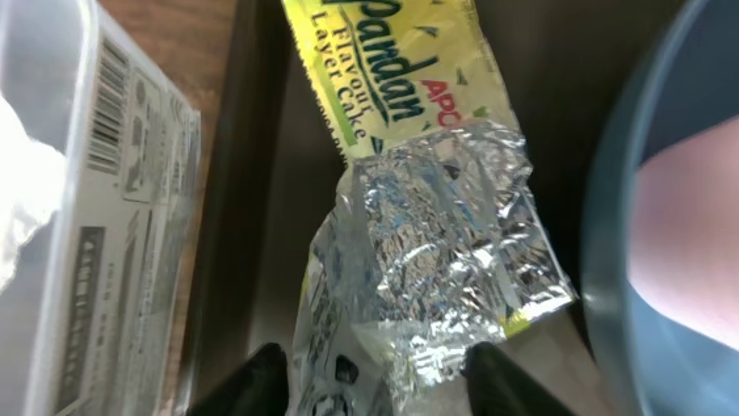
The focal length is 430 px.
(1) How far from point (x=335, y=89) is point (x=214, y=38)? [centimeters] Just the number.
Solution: 4.1
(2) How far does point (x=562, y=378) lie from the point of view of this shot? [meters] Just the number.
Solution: 0.135
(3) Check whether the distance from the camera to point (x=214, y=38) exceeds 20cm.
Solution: No.
